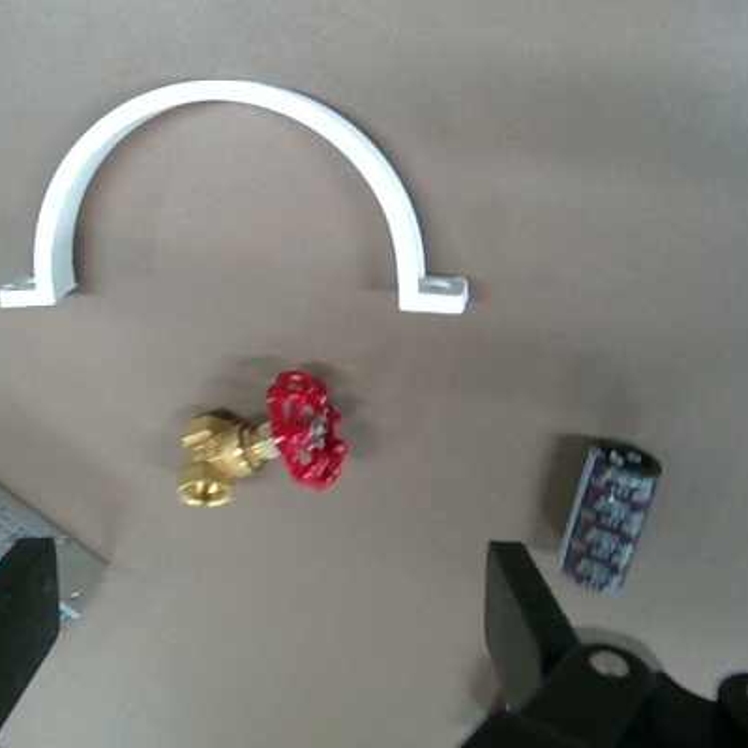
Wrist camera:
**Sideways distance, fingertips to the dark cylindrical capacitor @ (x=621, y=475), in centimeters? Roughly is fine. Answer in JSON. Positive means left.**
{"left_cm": -14}

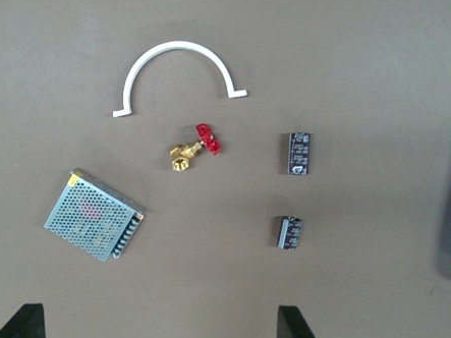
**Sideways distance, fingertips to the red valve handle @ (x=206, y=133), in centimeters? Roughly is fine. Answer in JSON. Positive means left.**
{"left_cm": -4}

